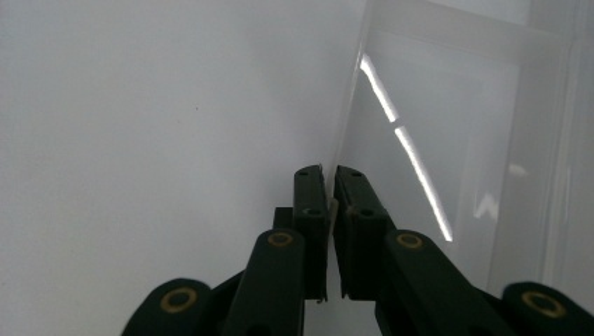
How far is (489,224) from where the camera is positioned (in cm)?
11.7

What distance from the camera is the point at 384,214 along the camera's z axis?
7.2 cm

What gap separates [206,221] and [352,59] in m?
0.09

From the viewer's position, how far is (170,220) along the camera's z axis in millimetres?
112

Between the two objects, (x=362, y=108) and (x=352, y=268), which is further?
(x=362, y=108)

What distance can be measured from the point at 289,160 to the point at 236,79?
0.04 metres

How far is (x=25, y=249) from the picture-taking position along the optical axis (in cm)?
10.9

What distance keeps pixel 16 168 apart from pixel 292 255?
0.383 feet

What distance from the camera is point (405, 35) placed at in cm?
12.5

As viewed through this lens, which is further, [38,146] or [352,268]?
[38,146]

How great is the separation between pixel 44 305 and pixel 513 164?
0.18 meters

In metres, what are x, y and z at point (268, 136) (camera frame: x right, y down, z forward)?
(-0.011, -0.012, 0.118)

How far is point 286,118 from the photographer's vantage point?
0.12 metres

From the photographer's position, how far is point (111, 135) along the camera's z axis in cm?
11.6

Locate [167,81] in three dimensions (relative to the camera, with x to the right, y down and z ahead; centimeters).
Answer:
(-5.1, -3.4, 11.9)

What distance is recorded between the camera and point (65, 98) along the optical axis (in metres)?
0.12

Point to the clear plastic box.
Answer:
(449, 140)
